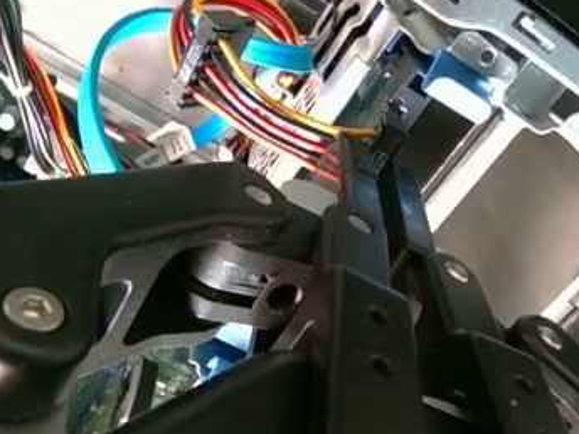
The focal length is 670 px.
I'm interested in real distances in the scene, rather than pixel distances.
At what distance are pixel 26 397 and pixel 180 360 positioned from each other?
1.026 ft

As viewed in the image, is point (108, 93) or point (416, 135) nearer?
point (416, 135)

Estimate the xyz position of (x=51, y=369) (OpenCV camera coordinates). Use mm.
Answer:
(-24, 16, 69)

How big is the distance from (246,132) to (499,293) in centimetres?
12.0

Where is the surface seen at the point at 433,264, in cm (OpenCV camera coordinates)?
(2.7, 0.9, 12.4)

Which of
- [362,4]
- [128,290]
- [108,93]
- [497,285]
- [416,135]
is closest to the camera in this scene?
[128,290]

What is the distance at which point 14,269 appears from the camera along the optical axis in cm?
7.6

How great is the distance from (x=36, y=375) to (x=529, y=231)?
20.3cm

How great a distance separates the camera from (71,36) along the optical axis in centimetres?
30.9

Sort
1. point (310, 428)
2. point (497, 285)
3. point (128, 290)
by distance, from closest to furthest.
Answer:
point (310, 428)
point (128, 290)
point (497, 285)

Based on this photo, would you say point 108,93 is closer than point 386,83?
No

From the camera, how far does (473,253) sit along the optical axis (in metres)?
0.270

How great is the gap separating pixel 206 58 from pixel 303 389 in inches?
4.11

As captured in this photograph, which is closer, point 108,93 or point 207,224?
point 207,224

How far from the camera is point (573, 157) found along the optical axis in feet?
0.758

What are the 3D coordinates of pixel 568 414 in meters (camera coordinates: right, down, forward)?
(0.045, 0.032, 0.104)

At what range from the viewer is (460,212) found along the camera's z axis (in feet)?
0.976

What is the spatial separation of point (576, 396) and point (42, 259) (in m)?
0.083

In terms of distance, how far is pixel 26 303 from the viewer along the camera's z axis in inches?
2.87

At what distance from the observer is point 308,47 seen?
0.684ft

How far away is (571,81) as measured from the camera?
0.475ft

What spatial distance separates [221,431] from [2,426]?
0.90 inches

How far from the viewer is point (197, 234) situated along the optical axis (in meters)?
0.101
